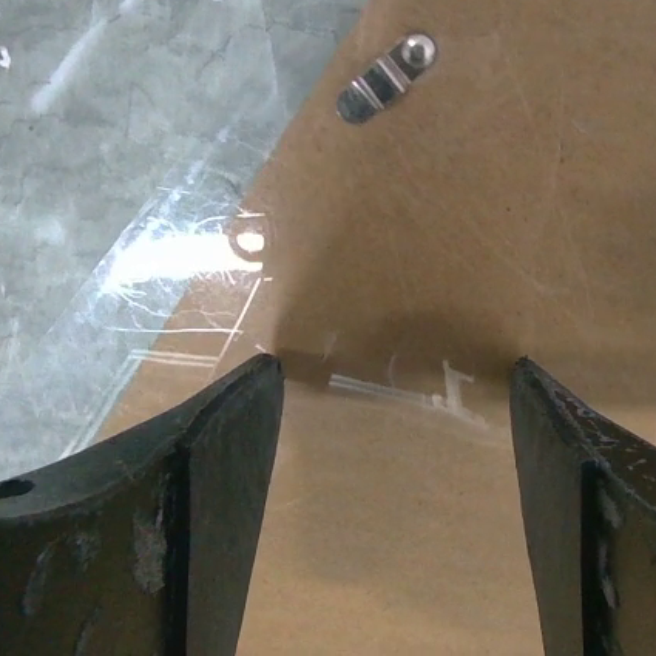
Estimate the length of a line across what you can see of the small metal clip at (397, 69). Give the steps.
Actual size ~ 2.3 cm
Edges: (343, 117), (431, 40)
Size in pixels = sqrt((431 - 343)**2 + (117 - 40)**2) = 117 px
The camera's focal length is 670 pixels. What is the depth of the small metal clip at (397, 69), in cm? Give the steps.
Distance from the camera = focal length * actual size / size in pixels = 670 * 2.3 / 117 = 13.2 cm
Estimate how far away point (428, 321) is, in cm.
15.1
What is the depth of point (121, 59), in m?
0.13
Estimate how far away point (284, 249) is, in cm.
14.5
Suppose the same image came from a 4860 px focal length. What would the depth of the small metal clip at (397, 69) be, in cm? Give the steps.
Distance from the camera = focal length * actual size / size in pixels = 4860 * 2.3 / 117 = 95.5 cm
